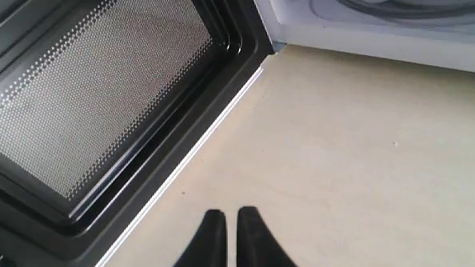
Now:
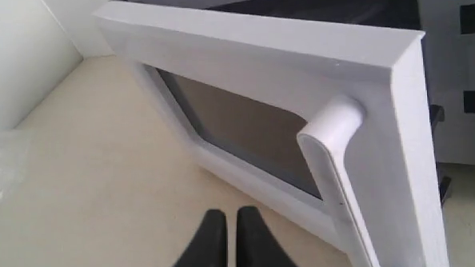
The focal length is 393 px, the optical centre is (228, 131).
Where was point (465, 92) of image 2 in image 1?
out of view
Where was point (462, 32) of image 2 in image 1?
out of view
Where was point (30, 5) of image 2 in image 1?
out of view
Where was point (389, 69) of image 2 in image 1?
out of view
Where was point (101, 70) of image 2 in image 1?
out of view
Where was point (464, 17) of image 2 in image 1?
out of view
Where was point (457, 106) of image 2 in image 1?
out of view
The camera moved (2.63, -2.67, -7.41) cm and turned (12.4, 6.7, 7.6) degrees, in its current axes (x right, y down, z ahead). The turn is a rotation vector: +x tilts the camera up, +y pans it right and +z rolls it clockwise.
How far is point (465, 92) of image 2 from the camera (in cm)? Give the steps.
Match in image 1: out of view, so can't triangulate
Depth ≈ 32.6 cm
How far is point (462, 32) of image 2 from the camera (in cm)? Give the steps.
Match in image 1: out of view, so can't triangulate
Depth ≈ 28.5 cm
